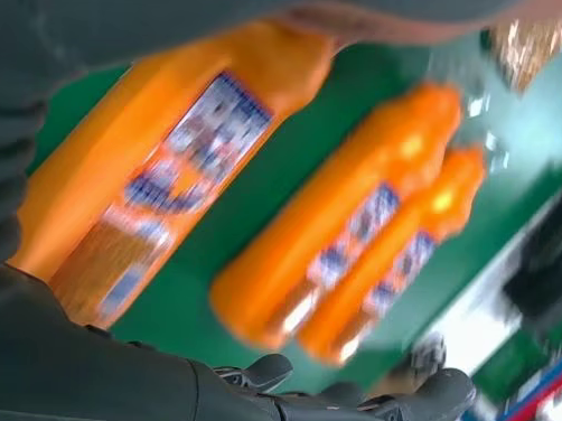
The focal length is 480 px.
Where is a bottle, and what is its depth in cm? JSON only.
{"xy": [297, 259], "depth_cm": 39.3}
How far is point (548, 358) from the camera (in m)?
2.521
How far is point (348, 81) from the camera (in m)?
0.386
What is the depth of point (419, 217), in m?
0.482
